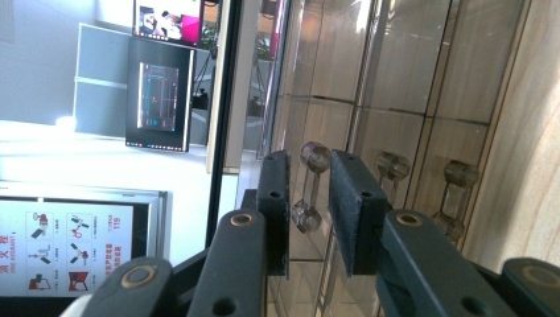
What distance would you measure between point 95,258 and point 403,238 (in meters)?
1.816

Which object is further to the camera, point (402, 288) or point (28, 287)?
point (28, 287)

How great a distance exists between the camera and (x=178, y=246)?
157.3 cm

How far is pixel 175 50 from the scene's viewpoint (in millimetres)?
1613

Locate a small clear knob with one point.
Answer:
(311, 186)

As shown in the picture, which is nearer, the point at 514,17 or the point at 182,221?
the point at 514,17

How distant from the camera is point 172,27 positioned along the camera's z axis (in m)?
1.550

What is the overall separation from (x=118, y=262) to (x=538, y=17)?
5.918ft

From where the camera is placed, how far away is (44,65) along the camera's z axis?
1.805 meters

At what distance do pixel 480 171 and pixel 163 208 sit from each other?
1.583 m

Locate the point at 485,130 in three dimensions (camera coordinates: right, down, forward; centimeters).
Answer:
(9.6, -1.3, 13.4)

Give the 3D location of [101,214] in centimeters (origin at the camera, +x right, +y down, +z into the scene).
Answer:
(-92.1, 28.7, 146.1)

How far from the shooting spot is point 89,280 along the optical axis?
1509 mm

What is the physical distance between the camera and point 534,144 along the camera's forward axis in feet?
0.387

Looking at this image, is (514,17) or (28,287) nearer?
(514,17)

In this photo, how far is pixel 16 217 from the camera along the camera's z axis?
4.636 ft

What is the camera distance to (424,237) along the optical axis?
0.064m

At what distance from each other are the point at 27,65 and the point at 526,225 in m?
2.465
